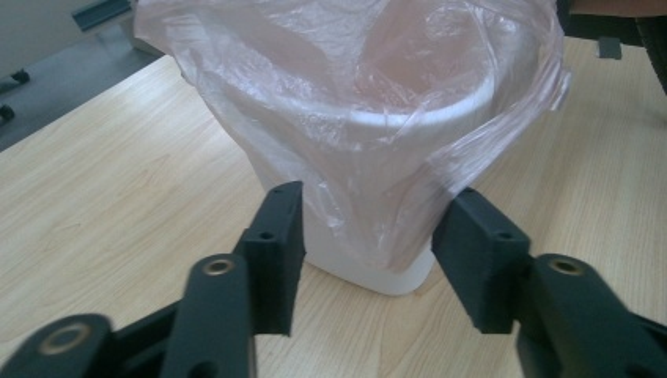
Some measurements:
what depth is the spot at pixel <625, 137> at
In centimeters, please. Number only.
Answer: 30.1
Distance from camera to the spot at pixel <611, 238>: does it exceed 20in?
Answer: No
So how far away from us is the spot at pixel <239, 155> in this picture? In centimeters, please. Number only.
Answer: 33.8
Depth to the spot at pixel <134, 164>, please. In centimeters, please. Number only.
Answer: 34.7
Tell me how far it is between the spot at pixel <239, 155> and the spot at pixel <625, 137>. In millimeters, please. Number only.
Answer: 354
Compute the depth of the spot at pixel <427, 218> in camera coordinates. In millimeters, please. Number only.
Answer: 97
